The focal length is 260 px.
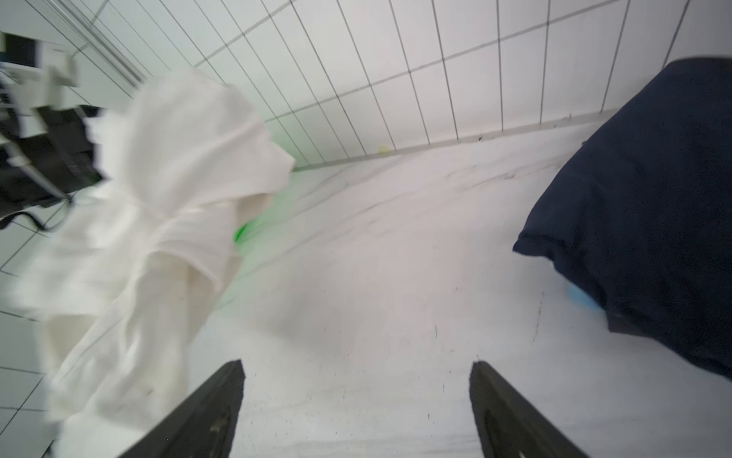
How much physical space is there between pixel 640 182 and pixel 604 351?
5.99 inches

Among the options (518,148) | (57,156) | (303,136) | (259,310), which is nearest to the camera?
(57,156)

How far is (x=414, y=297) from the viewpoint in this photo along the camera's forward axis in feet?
1.199

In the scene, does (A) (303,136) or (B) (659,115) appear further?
(A) (303,136)

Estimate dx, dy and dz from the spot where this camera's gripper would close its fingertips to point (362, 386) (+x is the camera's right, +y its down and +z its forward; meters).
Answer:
(0.011, 0.143, 0.238)

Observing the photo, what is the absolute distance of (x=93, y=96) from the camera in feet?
2.017

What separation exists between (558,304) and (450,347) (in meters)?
0.126

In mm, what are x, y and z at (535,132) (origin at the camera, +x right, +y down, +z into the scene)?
(295, -145, 420)

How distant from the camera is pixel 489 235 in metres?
0.365

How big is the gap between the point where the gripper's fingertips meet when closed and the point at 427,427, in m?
0.252

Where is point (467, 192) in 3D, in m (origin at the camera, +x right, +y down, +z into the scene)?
(0.183, -0.051, 0.420)

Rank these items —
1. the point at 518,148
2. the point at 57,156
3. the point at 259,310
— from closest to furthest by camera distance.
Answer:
the point at 57,156, the point at 518,148, the point at 259,310

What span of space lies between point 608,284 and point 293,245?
1.584ft

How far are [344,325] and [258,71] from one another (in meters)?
0.501

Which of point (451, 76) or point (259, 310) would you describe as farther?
point (259, 310)

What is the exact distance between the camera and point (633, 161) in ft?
0.786

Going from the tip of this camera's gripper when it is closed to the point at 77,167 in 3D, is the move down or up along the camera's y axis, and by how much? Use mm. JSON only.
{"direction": "up", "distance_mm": 104}

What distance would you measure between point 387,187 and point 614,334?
368 millimetres

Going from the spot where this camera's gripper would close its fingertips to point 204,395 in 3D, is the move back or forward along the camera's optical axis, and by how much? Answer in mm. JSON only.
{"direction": "back", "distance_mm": 20}

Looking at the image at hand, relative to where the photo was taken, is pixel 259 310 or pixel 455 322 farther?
pixel 259 310

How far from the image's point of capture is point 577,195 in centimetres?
24.7

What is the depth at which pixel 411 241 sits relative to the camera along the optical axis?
0.419 meters

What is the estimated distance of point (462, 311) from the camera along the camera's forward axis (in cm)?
32.6

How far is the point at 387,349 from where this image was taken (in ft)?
1.124

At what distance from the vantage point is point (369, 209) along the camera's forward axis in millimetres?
505

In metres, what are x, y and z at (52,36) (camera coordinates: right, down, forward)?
(-0.653, -0.383, 0.550)
